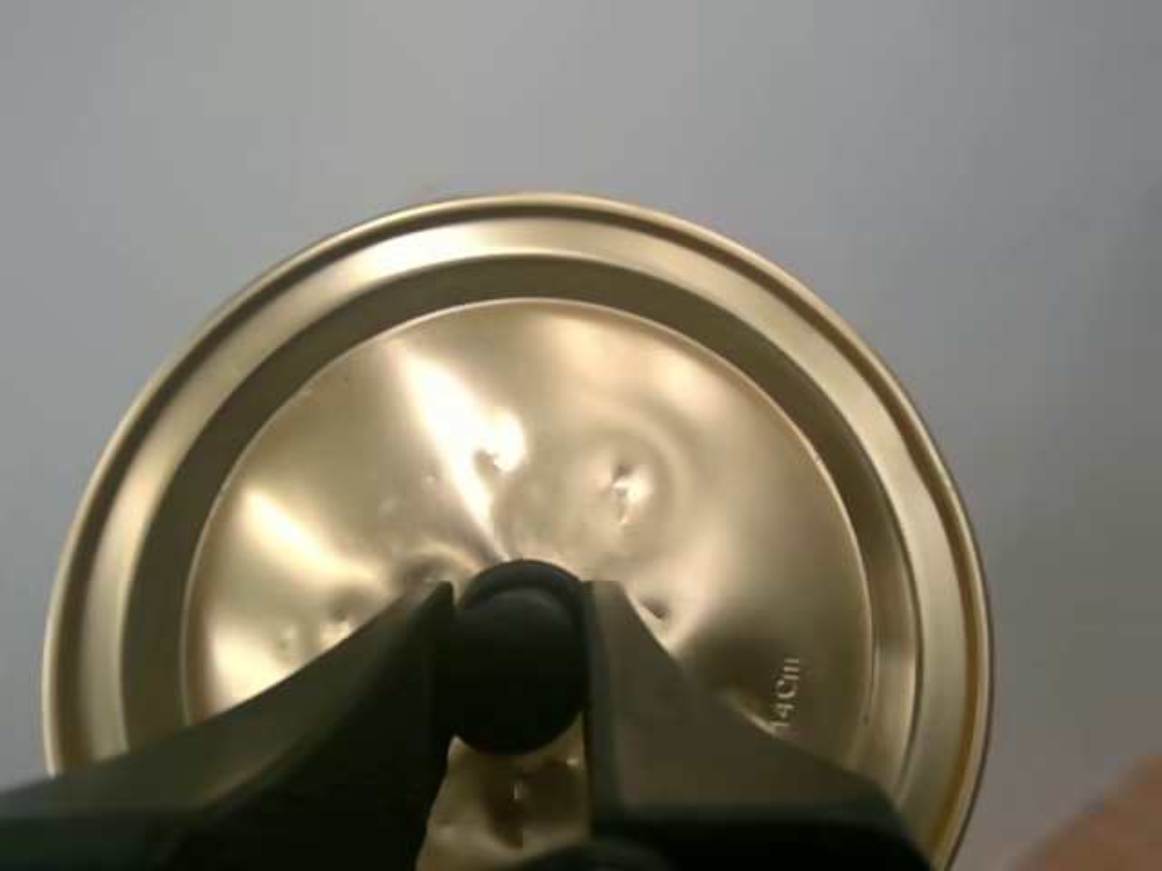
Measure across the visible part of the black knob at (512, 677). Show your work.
Physical size ≈ 3.2 cm
Opposite edges: (512, 561), (512, 753)
Apparent size = 753 − 561 = 192 px
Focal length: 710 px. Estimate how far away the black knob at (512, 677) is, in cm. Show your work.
Depth = focal length × physical size ÷ apparent size = 710 × 3.2 ÷ 192 = 11.8 cm
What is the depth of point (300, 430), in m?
0.140
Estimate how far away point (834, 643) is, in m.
0.137
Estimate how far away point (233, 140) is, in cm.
24.7
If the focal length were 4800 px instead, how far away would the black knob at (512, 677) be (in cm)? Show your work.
Depth = focal length × physical size ÷ apparent size = 4800 × 3.2 ÷ 192 = 80.0 cm
